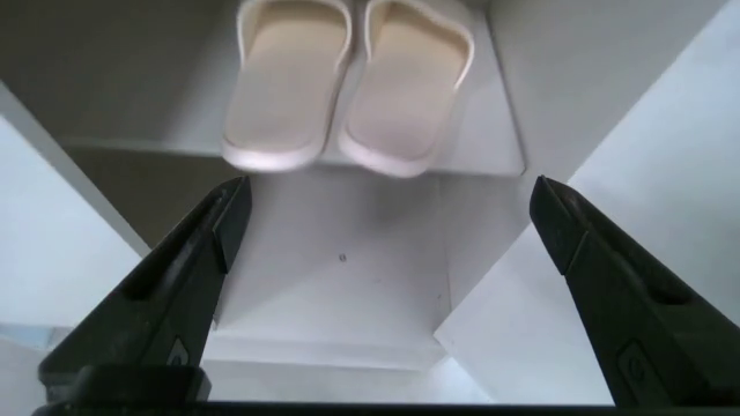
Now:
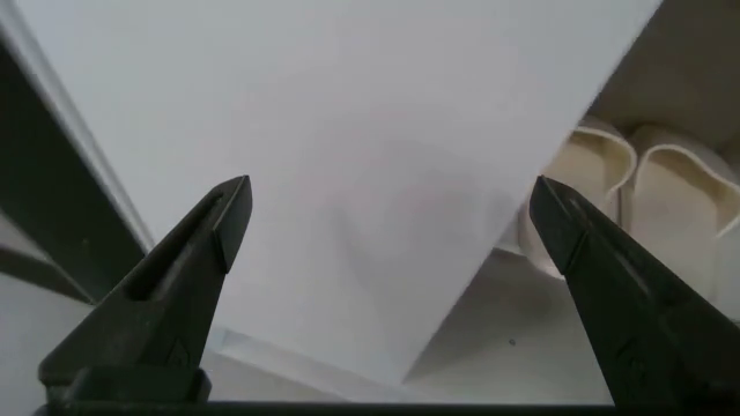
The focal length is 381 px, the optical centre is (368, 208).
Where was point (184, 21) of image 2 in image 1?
out of view
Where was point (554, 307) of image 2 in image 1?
[388, 214]
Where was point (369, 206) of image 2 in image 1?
out of view
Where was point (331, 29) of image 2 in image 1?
out of view
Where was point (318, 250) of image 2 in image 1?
out of view
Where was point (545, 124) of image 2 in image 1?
out of view
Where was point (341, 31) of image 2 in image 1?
out of view
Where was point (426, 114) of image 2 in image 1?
out of view
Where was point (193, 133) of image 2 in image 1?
out of view
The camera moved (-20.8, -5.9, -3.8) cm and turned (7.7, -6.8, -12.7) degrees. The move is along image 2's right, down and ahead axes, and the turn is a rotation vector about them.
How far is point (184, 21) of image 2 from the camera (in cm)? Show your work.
Match in image 1: out of view, so can't triangulate
Depth ≈ 18.2 cm
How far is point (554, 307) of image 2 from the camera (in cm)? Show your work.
Match in image 1: (388, 214)
Lens distortion: small
Without the rotation = (388, 214) rotated by (-7.7, 6.8, 12.7) degrees = (426, 275)
Parallax in x = 426 - 554 = -128 px
Pixels from centre = 426 - 368 = 58 px
Depth = (focal length * move right - pixels from centre * move ahead) / parallax = (381 * (-20.8) - 58 * (-3.8)) / (-128) = (-7924.8 - (-220.4)) / (-128) = -7704.4 / (-128) = 60.2 cm
